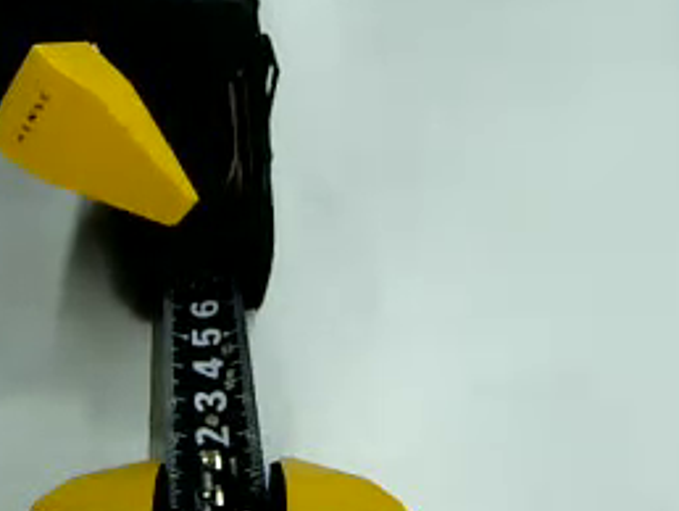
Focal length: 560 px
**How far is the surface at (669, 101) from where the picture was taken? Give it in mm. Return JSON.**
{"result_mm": 287}

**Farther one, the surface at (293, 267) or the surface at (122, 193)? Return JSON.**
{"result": "surface at (293, 267)"}

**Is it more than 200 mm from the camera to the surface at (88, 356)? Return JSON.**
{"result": false}

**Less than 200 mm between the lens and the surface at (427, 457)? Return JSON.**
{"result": true}

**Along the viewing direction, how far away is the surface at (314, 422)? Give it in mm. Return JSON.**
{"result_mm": 152}

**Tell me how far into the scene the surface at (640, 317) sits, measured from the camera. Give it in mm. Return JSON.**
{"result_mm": 187}

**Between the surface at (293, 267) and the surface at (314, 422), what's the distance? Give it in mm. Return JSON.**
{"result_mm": 55}

